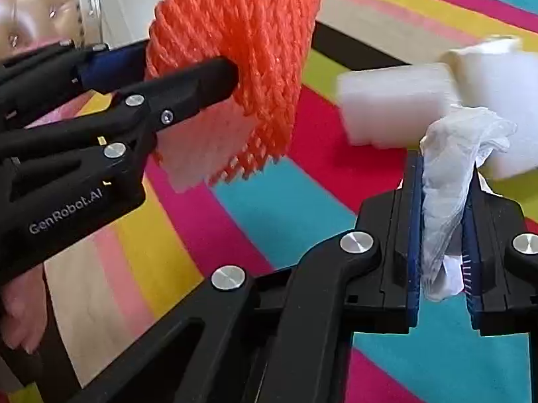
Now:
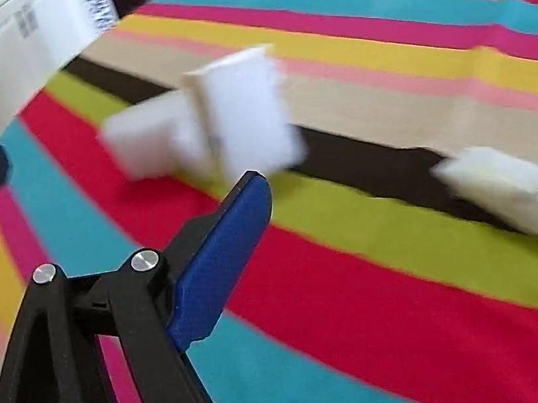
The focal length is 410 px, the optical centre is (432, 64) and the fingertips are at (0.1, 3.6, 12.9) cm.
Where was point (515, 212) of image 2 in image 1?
out of view
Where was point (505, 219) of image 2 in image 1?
out of view
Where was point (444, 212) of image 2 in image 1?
out of view
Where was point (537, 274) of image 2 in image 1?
out of view
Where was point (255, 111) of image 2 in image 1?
[528, 107]
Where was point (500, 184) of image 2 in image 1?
out of view
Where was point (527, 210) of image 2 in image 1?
out of view
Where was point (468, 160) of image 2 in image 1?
out of view
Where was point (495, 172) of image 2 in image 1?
out of view
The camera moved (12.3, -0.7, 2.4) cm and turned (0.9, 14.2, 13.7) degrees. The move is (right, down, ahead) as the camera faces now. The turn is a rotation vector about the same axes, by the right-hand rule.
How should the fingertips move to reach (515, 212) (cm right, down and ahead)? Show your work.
In image 1: out of view, so can't triangulate
Depth by eye: about 20.6 cm
Right of the camera: about 4.4 cm
Down from the camera: about 7.9 cm
Offset = (right, down, depth) - fingertips = (4.4, 7.9, 20.6) - (0.1, 3.6, 12.9) = (4.3, 4.3, 7.7) cm
Between the fingers? no
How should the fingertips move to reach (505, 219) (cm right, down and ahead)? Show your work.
In image 1: out of view, so can't triangulate
Depth by eye: about 21.4 cm
Right of the camera: about 4.0 cm
Down from the camera: about 8.6 cm
Offset = (right, down, depth) - fingertips = (4.0, 8.6, 21.4) - (0.1, 3.6, 12.9) = (3.9, 5.0, 8.5) cm
Between the fingers? no
